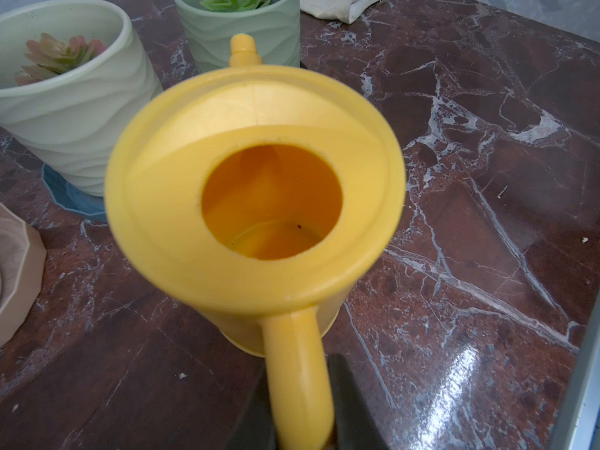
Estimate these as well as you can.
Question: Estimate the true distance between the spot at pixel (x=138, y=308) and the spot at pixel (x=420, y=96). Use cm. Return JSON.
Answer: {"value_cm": 33.4}

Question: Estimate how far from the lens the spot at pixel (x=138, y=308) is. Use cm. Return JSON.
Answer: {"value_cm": 18.1}

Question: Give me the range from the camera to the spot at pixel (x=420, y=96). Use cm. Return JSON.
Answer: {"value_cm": 28.4}

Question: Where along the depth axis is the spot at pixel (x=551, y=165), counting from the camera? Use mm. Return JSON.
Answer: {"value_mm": 234}

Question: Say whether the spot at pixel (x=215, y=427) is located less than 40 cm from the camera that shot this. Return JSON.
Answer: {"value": true}

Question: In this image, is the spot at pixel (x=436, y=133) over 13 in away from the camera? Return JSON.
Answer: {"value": false}

